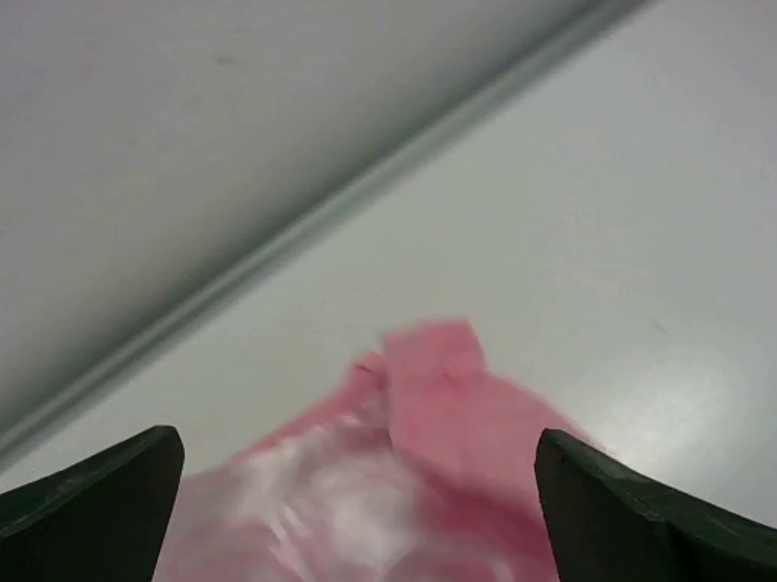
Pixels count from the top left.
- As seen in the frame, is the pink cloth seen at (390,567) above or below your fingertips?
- Below
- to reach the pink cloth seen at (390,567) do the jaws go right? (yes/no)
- Yes
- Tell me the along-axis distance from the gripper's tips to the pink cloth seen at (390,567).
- About 6 centimeters
